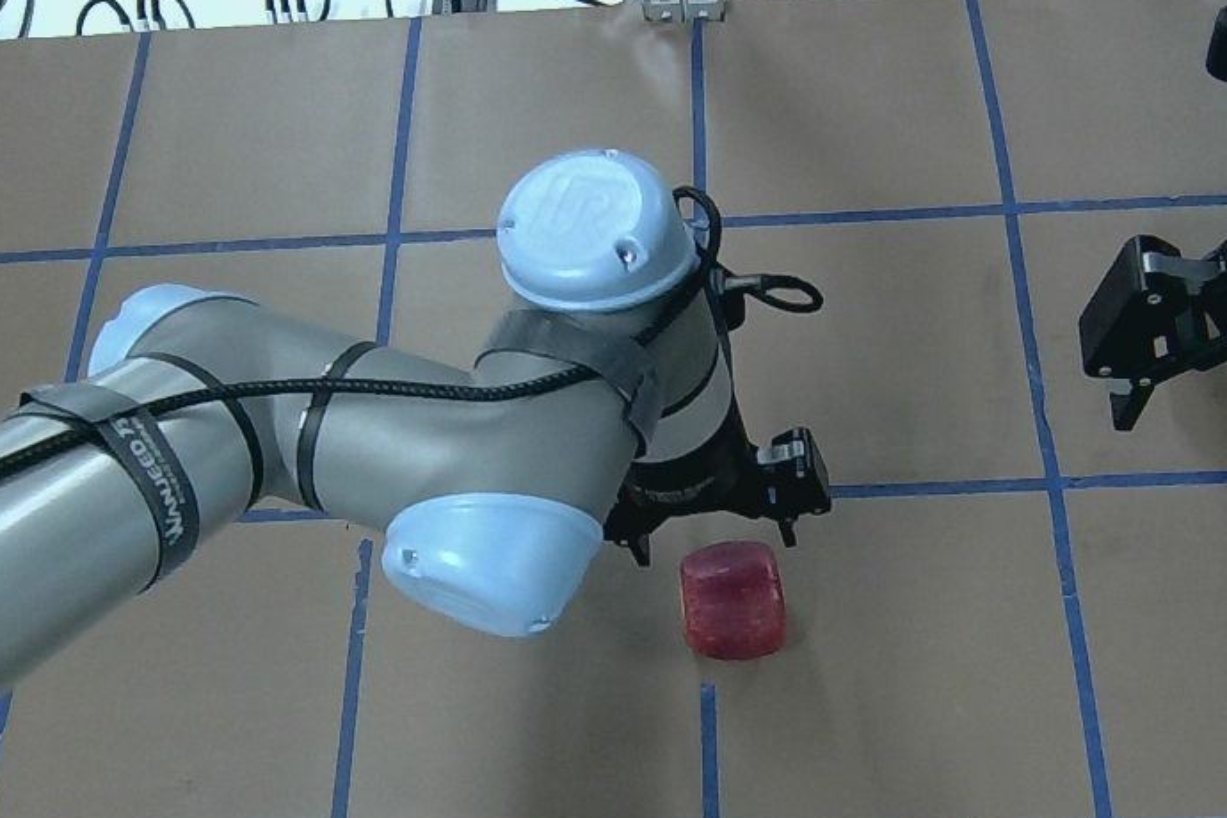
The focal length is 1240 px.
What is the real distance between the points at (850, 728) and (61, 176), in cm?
79.1
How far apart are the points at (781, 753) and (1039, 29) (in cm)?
65.4
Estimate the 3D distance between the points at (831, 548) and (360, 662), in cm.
33.3
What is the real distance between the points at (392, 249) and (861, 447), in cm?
40.5
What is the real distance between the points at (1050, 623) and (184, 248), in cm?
72.5
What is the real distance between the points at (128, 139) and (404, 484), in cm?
73.8
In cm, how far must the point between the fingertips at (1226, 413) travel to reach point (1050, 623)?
29.6
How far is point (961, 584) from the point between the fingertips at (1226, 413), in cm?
30.7
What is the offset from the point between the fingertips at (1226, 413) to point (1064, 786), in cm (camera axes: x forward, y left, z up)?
23.0, 0.1, -21.8
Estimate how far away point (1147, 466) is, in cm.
87.2
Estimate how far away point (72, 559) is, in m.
0.399
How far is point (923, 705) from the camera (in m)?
0.813
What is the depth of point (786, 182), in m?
0.992
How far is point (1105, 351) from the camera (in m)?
0.505
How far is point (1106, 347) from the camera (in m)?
0.502
